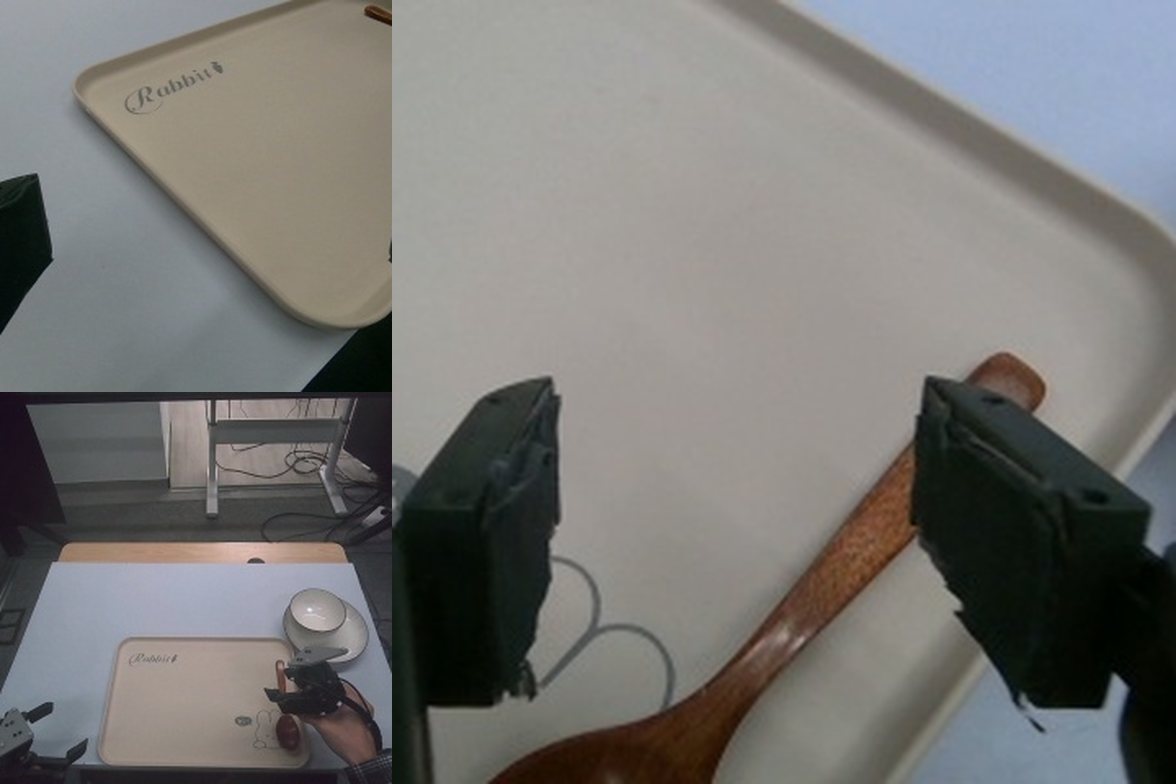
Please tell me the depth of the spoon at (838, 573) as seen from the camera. 15.7 cm.
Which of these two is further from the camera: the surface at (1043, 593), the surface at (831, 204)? The surface at (831, 204).
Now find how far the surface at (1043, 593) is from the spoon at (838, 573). 8.5 cm.
